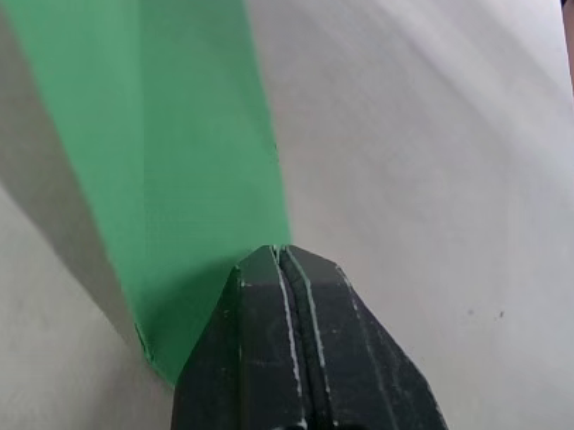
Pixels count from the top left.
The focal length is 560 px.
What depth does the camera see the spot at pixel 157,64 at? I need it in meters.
~0.117 metres
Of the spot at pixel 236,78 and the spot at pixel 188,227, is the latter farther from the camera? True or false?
False
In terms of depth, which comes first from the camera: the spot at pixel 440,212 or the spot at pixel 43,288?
The spot at pixel 43,288
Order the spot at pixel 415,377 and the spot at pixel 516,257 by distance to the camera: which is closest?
The spot at pixel 415,377
